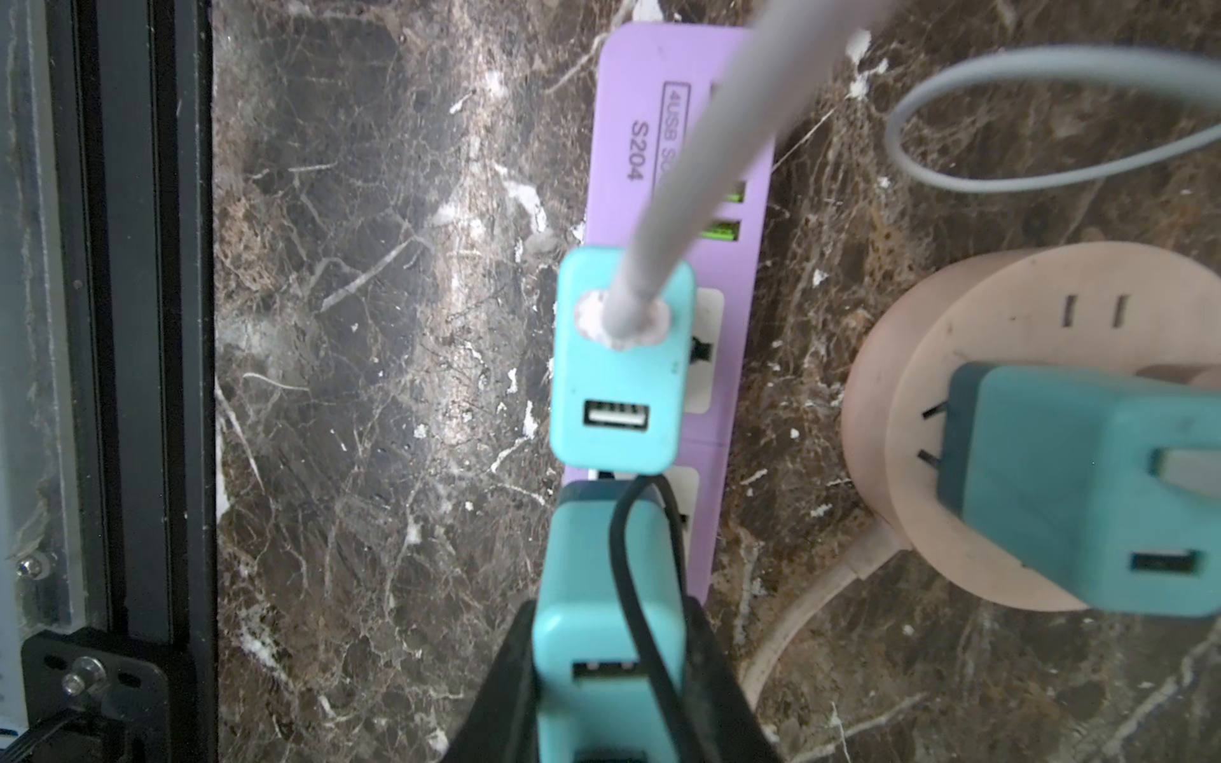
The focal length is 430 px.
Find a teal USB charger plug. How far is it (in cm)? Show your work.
Location: (617, 390)
Opposite edges: (555, 355), (688, 366)
Size in pixels = √((688 - 555)² + (366 - 355)²) = 133 px
True size ≈ 2.4 cm
Depth = focal length × true size / size in pixels = 430 × 2.4 / 133 = 7.8 cm
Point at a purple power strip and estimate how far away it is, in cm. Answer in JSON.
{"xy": [663, 65], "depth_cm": 11.2}
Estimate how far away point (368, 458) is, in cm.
17.0
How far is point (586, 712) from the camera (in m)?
0.063
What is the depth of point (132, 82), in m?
0.152
